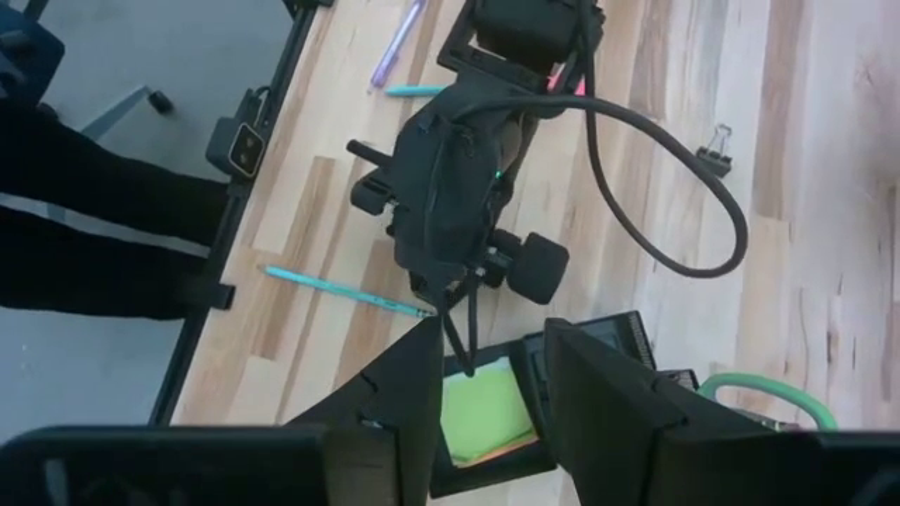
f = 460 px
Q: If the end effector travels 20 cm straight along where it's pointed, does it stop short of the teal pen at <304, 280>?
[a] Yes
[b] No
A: [a]
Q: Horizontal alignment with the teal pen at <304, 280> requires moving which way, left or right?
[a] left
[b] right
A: [a]
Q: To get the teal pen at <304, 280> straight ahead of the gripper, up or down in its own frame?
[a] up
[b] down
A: [b]
